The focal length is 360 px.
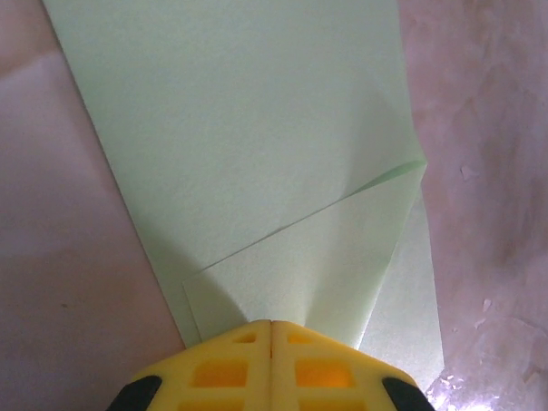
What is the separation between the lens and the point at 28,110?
60 mm

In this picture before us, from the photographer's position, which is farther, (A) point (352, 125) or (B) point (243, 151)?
(A) point (352, 125)

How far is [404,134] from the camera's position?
0.405ft

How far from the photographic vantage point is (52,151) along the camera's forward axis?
0.062m

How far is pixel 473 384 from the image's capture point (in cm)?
17.9

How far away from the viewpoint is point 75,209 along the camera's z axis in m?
0.065

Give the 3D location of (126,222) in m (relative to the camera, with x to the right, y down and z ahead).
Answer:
(-0.030, 0.003, 0.071)

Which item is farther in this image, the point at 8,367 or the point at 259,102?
the point at 259,102

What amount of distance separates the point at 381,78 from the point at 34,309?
110mm

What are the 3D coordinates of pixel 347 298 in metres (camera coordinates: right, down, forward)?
(0.024, 0.030, 0.114)

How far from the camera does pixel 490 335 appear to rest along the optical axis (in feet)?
0.610

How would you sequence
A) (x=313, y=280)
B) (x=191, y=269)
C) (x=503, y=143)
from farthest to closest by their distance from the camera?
(x=503, y=143) > (x=313, y=280) > (x=191, y=269)

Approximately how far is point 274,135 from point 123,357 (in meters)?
0.061

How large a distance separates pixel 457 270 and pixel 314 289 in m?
0.086

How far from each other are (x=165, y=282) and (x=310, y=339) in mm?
34

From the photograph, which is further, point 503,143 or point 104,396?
point 503,143

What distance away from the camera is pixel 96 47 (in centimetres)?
6.5

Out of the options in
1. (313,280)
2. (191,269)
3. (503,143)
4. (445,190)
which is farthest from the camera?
(503,143)

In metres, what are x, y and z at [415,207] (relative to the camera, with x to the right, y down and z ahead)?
(0.052, 0.001, 0.132)

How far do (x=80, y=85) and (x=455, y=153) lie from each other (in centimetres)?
13.6

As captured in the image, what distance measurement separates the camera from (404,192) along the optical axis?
0.127m

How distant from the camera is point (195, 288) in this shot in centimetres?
8.2

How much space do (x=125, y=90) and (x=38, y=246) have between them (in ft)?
0.108
